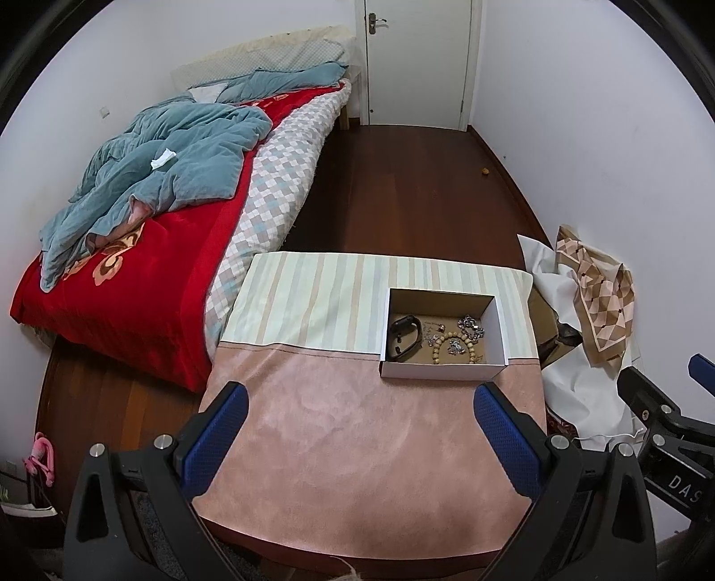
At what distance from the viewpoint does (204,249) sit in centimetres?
50.0

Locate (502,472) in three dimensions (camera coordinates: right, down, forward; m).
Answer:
(0.214, 0.255, 0.313)

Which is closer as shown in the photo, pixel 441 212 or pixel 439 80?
pixel 441 212

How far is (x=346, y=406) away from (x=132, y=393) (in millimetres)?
1028

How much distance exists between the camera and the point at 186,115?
0.71 m

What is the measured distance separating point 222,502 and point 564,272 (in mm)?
1121

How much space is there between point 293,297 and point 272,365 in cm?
13.7

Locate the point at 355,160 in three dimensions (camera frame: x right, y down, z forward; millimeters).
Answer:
(-25, -930, 1620)

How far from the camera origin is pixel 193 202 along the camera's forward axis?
601mm

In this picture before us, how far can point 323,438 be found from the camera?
0.36m

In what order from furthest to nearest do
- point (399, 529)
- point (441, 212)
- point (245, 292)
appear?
point (441, 212)
point (245, 292)
point (399, 529)

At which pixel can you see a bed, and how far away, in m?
(147, 250), 0.514 m

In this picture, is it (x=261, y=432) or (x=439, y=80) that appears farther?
(x=439, y=80)

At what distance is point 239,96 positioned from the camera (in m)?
1.35

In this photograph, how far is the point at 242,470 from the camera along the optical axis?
328 mm

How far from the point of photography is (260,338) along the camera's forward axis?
452 millimetres

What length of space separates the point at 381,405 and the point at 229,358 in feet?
0.88

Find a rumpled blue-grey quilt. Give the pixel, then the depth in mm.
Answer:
(170, 174), 578 mm

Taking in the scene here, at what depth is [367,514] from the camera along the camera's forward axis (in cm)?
29.6
